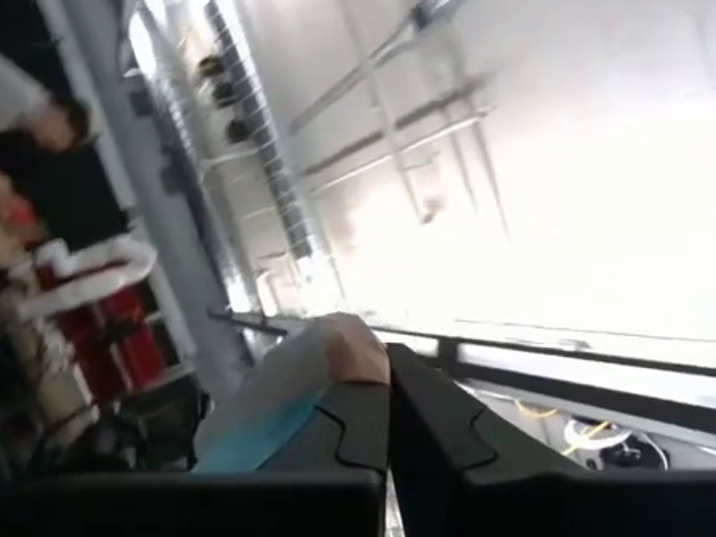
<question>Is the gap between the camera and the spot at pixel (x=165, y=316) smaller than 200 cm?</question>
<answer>no</answer>
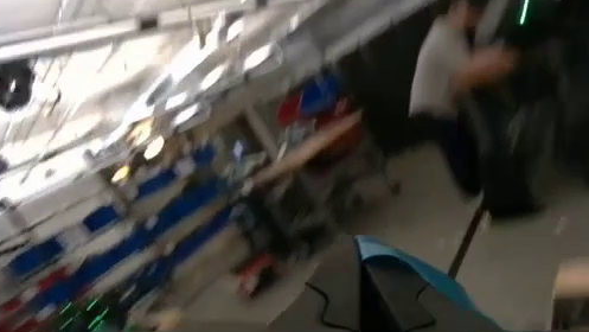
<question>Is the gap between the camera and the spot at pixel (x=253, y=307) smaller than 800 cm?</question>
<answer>yes</answer>
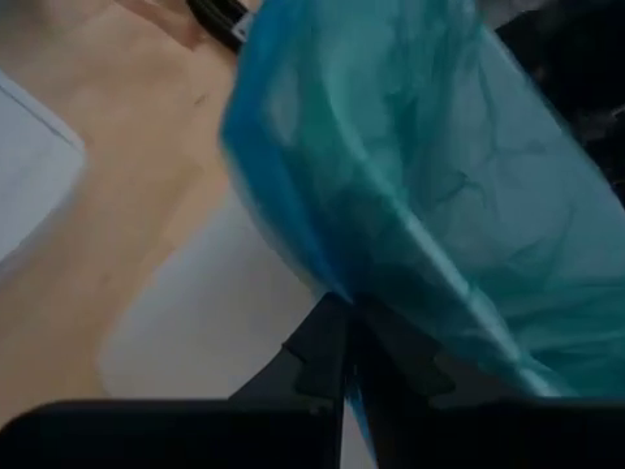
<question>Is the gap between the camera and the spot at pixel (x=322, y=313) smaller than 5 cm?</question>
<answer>no</answer>
